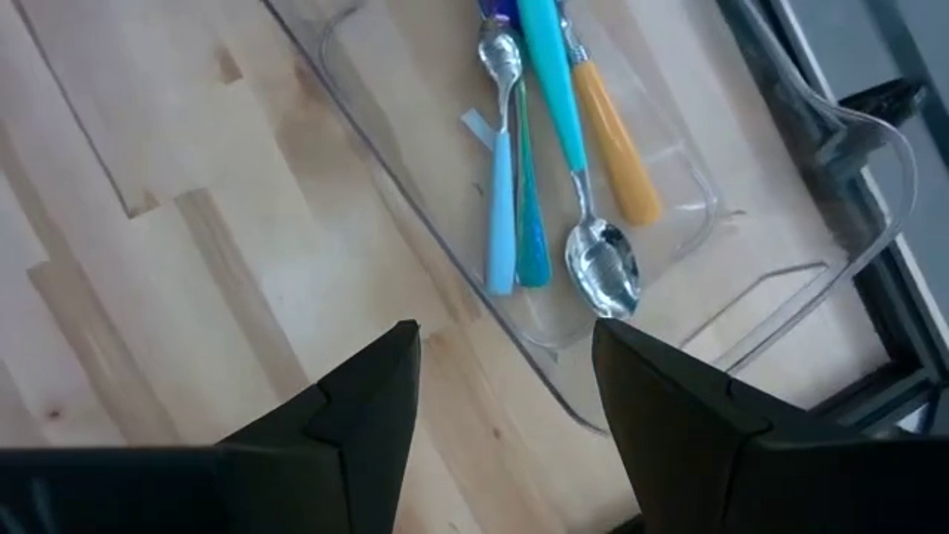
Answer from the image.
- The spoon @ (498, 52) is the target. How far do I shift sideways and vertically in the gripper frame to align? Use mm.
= right 4, up 72
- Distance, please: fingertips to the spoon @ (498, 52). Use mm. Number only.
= 206
